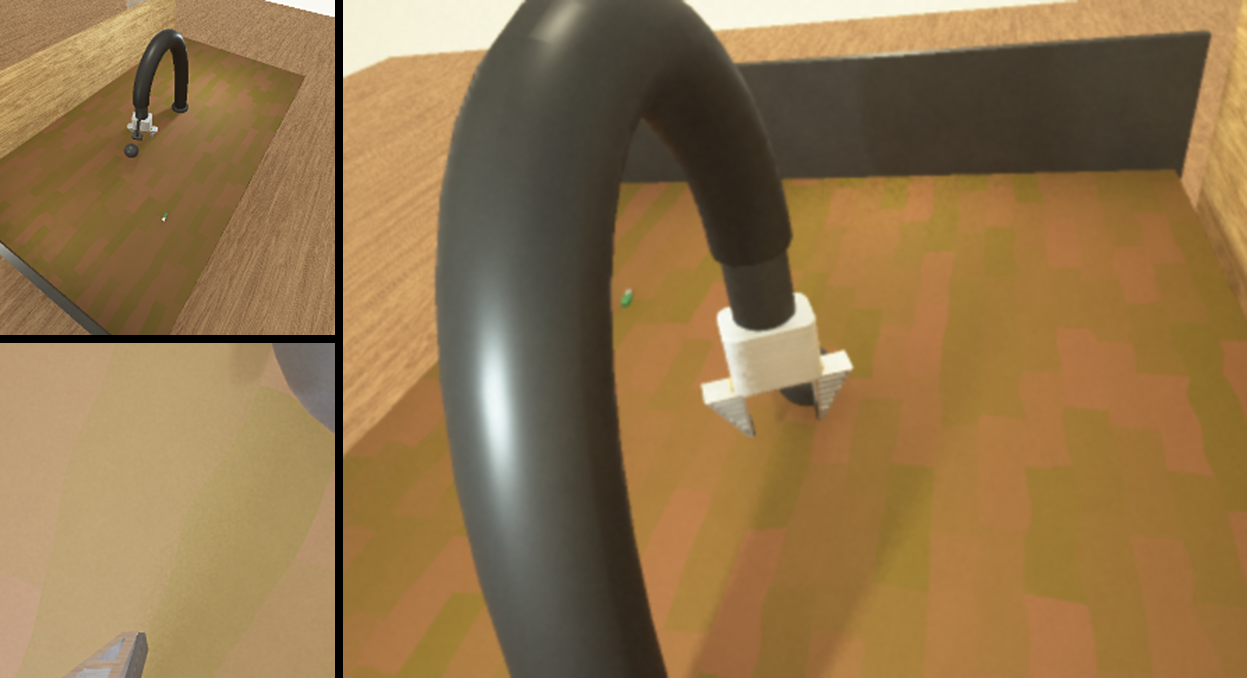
Prompt: What is the depth value of point x=185, y=482?
Response: 152 mm

Prompt: the depth at point x=166, y=422?
Response: 141 mm

Prompt: From the camera, how far is point x=320, y=480?
Response: 143 mm

Prompt: What's the depth of point x=105, y=508 in this frame?
Response: 162 mm

Prompt: How far off is point x=53, y=499 from whoever took this picture?
Response: 163 mm

Prompt: depth from camera for point x=45, y=661
Response: 208 mm

